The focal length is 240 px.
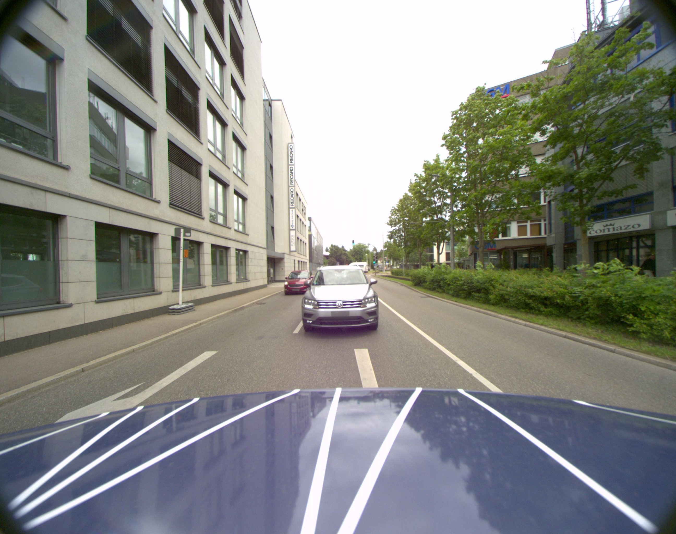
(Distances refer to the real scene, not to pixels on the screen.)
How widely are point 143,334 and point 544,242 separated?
32520 mm

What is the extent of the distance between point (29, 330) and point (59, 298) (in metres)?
0.83

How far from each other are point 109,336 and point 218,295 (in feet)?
19.2

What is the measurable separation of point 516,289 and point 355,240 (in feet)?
118

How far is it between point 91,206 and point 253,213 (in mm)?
11549

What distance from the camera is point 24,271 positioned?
15.7ft

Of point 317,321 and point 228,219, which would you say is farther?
point 228,219

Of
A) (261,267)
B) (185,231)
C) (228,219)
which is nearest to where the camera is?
(185,231)

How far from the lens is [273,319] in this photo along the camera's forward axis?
26.8 ft

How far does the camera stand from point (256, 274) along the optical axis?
57.3 feet

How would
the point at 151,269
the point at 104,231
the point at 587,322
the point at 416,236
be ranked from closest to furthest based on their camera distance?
the point at 587,322 → the point at 104,231 → the point at 151,269 → the point at 416,236

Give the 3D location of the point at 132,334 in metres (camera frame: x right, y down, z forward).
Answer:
(-5.42, 1.71, 6.24)

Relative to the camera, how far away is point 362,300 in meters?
5.28

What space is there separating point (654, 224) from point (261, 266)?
74.0 feet

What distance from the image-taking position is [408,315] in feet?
27.2

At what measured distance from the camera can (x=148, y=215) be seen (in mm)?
7657

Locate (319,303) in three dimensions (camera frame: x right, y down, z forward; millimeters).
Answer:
(-435, 754, 5219)

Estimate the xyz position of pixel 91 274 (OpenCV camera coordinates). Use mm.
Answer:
(-6122, 114, 5852)

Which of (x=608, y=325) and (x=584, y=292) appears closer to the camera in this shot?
(x=608, y=325)

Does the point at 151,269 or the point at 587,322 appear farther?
the point at 151,269

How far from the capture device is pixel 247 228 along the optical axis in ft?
52.8

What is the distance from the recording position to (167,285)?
8430 millimetres

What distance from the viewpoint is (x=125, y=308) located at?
675 cm
